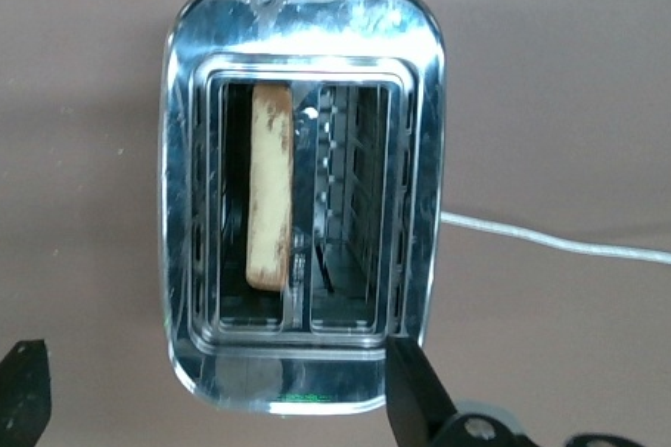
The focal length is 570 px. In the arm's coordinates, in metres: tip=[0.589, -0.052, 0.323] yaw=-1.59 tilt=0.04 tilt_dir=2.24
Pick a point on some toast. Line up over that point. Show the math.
Toast: pixel (269, 185)
Going straight down, the gripper lands at: (241, 209)
Offset right in the picture ~ 0.015 m
Offset up in the picture ~ 0.015 m
Picture right, in the arm's axes = (cos(yaw), sin(yaw)) = (cos(-1.59), sin(-1.59)) = (-0.019, -1.000)
Picture up, in the arm's axes = (-sin(yaw), cos(yaw)) = (1.000, -0.019)
Move = offset right * picture right + offset up * picture up = 0.015 * (-0.019, -1.000) + 0.015 * (1.000, -0.019) = (0.015, -0.015) m
Goal = tip + move = (0.589, -0.052) + (0.015, -0.015) = (0.604, -0.067) m
Length of the move = sqrt(0.015**2 + (-0.015)**2) = 0.021 m
Lined up before the move (within 0.02 m)? 0.021 >= 0.02, so no
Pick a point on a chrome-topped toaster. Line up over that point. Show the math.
Chrome-topped toaster: pixel (295, 211)
Going straight down, the gripper lands at: (241, 209)
Offset right in the picture ~ 0.029 m
Offset up in the picture ~ -0.001 m
Picture right, in the arm's axes = (cos(yaw), sin(yaw)) = (cos(-1.59), sin(-1.59)) = (-0.019, -1.000)
Picture up, in the arm's axes = (-sin(yaw), cos(yaw)) = (1.000, -0.019)
Move = offset right * picture right + offset up * picture up = 0.029 * (-0.019, -1.000) + (-0.001) * (1.000, -0.019) = (-0.002, -0.029) m
Goal = tip + move = (0.589, -0.052) + (-0.002, -0.029) = (0.587, -0.081) m
Length of the move = sqrt((-0.002)**2 + (-0.029)**2) = 0.029 m
Lined up before the move (within 0.02 m)? 0.029 >= 0.02, so no
